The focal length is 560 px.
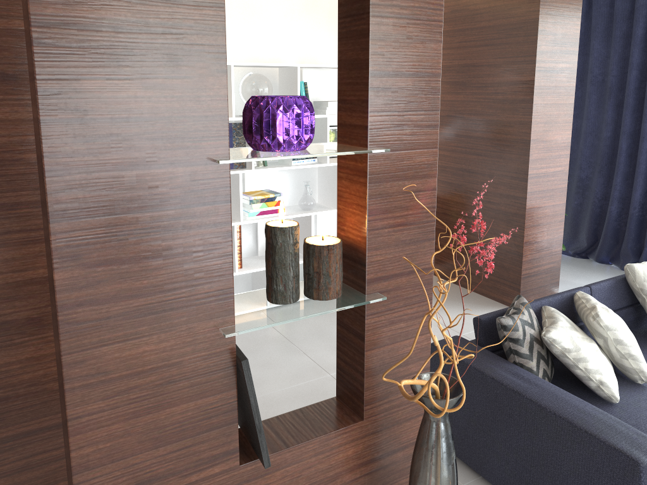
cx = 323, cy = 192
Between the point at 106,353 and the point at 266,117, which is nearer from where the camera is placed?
the point at 106,353

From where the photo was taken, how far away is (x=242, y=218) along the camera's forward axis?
385cm

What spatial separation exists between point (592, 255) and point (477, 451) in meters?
3.65

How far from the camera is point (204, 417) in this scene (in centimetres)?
96

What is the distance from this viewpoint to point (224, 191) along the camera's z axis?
3.00 feet

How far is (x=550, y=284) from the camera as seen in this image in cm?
436

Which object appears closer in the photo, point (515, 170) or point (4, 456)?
point (4, 456)

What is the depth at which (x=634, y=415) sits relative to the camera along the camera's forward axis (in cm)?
230

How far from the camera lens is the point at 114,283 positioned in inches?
33.4

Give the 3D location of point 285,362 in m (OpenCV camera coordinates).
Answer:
(-0.23, 1.04, 3.42)

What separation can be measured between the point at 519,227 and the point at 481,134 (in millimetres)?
783

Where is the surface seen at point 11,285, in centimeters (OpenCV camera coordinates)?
(-106, 32, 190)

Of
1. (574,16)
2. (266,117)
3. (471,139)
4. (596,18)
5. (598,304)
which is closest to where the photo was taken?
(266,117)

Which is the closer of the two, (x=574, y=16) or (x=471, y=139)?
(x=574, y=16)

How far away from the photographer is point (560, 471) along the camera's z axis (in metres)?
2.02

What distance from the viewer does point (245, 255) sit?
14.0 ft

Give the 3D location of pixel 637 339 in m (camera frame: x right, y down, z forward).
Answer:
(1.71, 0.80, 3.04)

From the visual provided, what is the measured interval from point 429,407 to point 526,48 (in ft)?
8.73

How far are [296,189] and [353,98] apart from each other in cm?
333

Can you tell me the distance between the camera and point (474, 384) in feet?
7.73

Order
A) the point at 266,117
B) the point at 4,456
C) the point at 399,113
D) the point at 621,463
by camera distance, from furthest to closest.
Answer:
the point at 4,456 > the point at 621,463 > the point at 399,113 > the point at 266,117

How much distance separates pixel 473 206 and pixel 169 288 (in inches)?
154

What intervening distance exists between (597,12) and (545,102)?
1.79 meters
